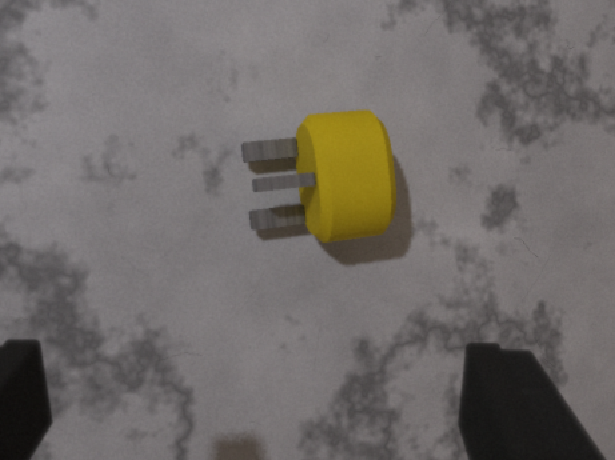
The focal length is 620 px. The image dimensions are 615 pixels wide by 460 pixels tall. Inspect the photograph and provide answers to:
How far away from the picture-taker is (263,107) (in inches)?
8.11

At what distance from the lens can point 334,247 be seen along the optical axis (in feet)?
0.703

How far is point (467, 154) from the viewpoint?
22.4 cm

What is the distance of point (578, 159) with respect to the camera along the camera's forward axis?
0.235 meters

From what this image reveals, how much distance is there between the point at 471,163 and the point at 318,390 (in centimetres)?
9.8

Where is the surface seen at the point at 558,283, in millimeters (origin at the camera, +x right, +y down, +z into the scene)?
(96, 21, 235)

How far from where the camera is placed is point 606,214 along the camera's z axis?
0.239 m

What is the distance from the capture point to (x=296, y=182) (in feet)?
0.595

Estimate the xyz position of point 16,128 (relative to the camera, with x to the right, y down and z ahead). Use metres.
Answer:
(-0.088, -0.031, 0.190)

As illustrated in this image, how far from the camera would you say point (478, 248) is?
22.7cm

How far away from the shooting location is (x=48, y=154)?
19.2 centimetres
